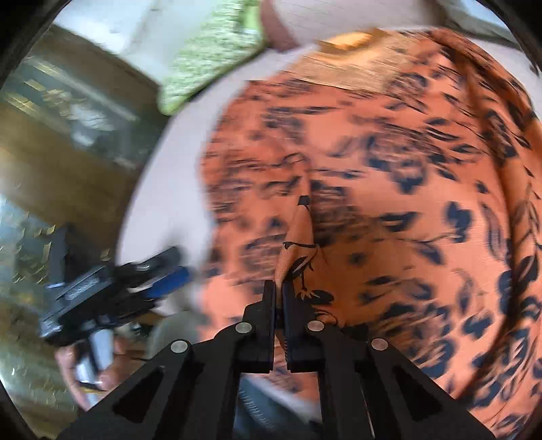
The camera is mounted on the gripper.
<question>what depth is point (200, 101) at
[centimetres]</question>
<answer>64.5 centimeters</answer>
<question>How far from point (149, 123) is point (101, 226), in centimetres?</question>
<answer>68.0 centimeters</answer>
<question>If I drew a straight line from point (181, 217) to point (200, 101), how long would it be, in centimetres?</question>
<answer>53.6 centimeters</answer>
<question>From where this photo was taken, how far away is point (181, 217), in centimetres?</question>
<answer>39.4 centimeters</answer>
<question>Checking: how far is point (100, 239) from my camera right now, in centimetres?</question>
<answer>78.1 centimeters</answer>
